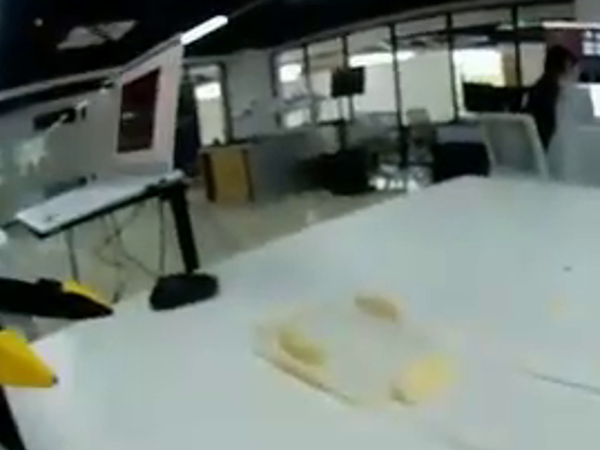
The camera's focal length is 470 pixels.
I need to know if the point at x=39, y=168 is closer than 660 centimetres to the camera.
yes
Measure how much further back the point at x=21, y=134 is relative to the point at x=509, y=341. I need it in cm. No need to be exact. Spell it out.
four hundred sixty-one centimetres
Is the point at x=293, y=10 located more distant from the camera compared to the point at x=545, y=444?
yes
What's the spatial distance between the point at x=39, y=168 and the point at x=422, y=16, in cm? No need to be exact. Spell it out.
four hundred eighty-seven centimetres
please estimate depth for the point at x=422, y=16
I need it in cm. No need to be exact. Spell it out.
five hundred twenty-three centimetres
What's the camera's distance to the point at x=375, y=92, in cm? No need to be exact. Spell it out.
five hundred sixty centimetres
